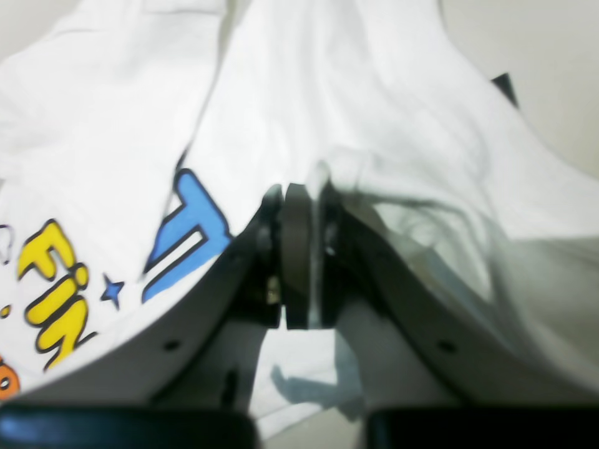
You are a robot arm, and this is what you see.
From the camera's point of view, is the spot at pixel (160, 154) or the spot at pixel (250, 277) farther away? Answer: the spot at pixel (160, 154)
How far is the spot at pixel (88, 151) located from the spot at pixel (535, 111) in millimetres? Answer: 245 millimetres
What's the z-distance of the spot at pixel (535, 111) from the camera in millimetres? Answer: 120 millimetres
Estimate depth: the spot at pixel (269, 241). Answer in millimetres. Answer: 96 millimetres
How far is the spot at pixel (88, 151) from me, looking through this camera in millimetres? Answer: 227 millimetres
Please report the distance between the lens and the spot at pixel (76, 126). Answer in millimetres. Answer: 230 millimetres
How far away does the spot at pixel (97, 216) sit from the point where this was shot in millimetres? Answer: 225 millimetres
